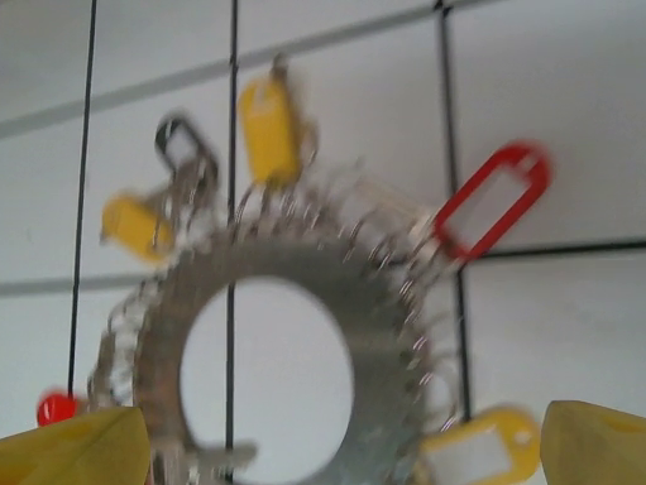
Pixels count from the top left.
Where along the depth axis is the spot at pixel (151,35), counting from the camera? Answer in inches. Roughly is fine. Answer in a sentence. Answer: Relative to the camera, the spot at pixel (151,35) sits at a depth of 10 inches.
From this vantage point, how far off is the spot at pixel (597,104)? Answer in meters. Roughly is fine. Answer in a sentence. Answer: The spot at pixel (597,104) is at a depth of 0.17 meters.
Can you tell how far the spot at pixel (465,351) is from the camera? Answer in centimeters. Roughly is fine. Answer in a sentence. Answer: The spot at pixel (465,351) appears at a camera distance of 17 centimeters.
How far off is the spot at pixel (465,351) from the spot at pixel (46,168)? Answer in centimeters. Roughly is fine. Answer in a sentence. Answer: Measured in 3D, the distance from the spot at pixel (46,168) to the spot at pixel (465,351) is 25 centimeters.
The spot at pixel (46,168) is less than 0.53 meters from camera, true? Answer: Yep.
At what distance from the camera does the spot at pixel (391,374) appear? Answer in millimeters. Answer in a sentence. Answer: From the lens, the spot at pixel (391,374) is about 184 millimeters away.
